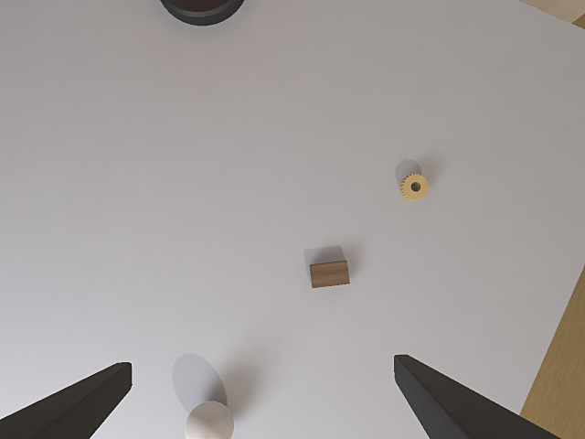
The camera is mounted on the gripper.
depth of the block seen at (329, 273)
[cm]
=> 38.4
i need the depth for the gear seen at (420, 184)
[cm]
=> 38.5
If I'm looking through this camera, how far away is the ball seen at (209, 422)? [cm]
=> 35.4
How much distance separates the camera from the spot at pixel (516, 219)? [cm]
=> 39.6
Quick sanity check: the spot at pixel (133, 436) more than 89 centimetres out from the camera?
=> no
